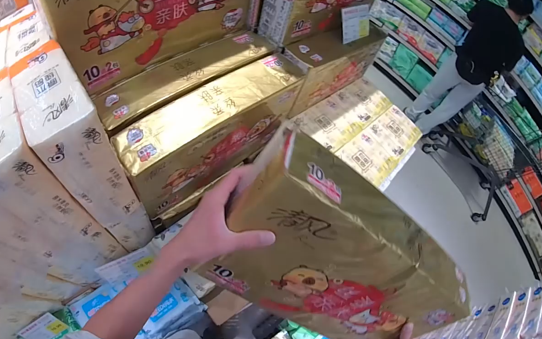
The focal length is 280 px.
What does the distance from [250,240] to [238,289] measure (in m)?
0.148

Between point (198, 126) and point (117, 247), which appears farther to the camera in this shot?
point (117, 247)

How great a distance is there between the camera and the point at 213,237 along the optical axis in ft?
1.051

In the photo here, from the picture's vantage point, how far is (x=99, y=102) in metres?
0.460

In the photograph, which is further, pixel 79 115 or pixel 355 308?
pixel 355 308

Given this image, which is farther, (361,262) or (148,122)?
(148,122)

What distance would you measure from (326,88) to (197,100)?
1.381 ft

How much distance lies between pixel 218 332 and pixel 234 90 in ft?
4.134

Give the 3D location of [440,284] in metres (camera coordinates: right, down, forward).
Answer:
(0.246, 0.148, 0.319)

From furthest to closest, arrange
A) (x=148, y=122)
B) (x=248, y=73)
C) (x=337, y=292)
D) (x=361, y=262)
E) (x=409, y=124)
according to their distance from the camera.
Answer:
(x=409, y=124) > (x=248, y=73) > (x=148, y=122) > (x=337, y=292) > (x=361, y=262)

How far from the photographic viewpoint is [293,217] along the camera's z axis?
0.290 m

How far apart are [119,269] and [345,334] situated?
0.529 meters

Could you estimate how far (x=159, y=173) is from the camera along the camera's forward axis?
46.5 centimetres

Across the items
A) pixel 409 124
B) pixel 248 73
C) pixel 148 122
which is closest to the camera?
pixel 148 122

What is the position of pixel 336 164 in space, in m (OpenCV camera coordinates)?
(0.077, -0.006, 0.322)

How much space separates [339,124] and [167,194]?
0.515m

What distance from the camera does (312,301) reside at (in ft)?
1.287

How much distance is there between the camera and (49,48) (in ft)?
0.968

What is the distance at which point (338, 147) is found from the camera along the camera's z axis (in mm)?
765

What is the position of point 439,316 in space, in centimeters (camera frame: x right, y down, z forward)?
(28.6, 22.0, 35.1)

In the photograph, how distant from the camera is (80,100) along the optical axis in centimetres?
25.9

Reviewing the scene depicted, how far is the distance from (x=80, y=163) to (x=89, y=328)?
236 millimetres

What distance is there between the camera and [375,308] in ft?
1.228
